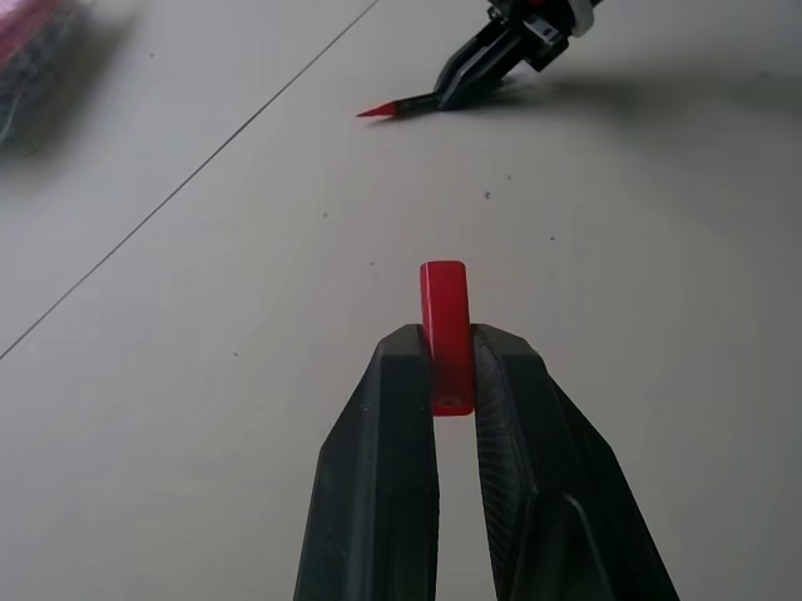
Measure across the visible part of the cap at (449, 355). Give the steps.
Actual size ~ 3.2 cm
Edge pixels: (441, 260), (454, 415)
Apparent size = sqrt((454 - 441)**2 + (415 - 260)**2) = 156 px
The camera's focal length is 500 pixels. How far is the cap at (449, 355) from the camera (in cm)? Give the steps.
Distance from the camera = focal length * actual size / apparent size = 500 * 3.2 / 156 = 10.3 cm
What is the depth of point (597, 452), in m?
0.066
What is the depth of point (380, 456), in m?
0.062
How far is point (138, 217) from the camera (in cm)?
29.3
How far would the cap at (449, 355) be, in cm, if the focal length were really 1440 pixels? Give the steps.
Distance from the camera = focal length * actual size / apparent size = 1440 * 3.2 / 156 = 29.5 cm
